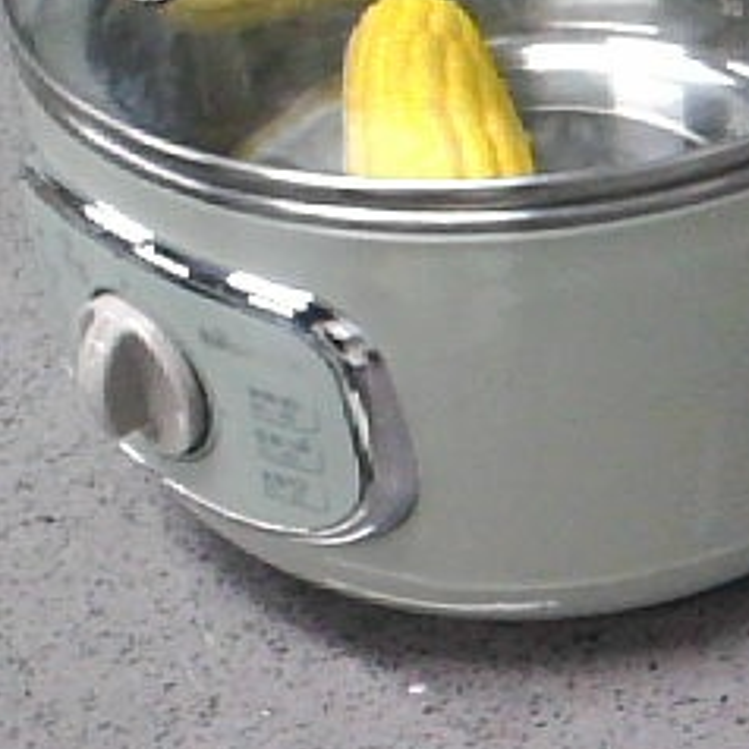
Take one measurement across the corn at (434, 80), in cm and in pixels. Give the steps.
Physical size ≈ 4.3 cm
Edge pixels: (344, 84), (504, 77)
Apparent size = √((504 - 344)² + (84 - 77)²) = 160 px
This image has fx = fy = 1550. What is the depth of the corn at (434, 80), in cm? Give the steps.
Distance = focal length · physical size / apparent size = 1550 · 4.3 / 160 = 41.7 cm
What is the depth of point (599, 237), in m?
0.293
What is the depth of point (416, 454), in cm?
33.0
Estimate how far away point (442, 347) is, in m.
0.309
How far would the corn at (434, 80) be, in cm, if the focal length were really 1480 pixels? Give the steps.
Distance = focal length · physical size / apparent size = 1480 · 4.3 / 160 = 39.8 cm
